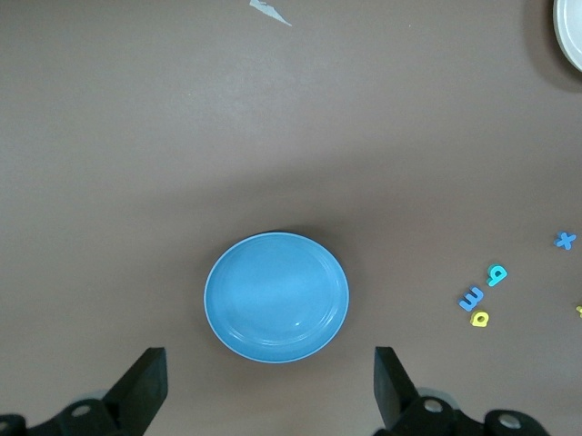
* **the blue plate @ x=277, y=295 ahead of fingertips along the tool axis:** 332 millimetres
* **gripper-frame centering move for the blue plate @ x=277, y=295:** left 13 millimetres, down 72 millimetres
